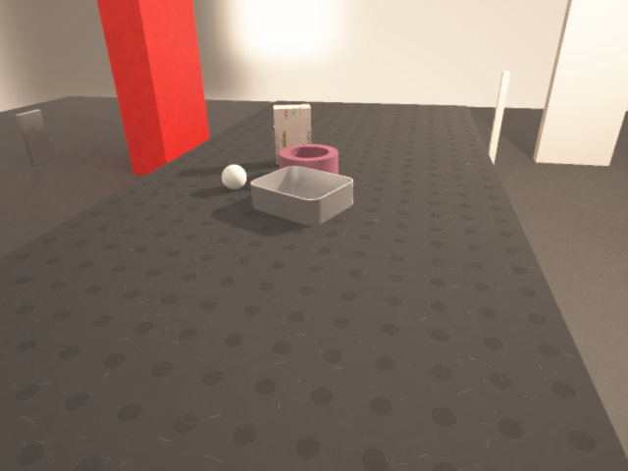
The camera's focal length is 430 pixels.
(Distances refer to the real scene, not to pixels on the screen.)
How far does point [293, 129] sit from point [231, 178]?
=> 19 cm.
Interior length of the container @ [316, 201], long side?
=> 13 cm.
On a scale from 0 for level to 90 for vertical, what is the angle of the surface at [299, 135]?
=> 90 deg.
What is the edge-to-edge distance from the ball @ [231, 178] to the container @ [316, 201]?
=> 6 cm.
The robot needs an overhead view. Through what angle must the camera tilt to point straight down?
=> 63 deg.
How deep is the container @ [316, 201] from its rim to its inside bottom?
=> 4 cm.
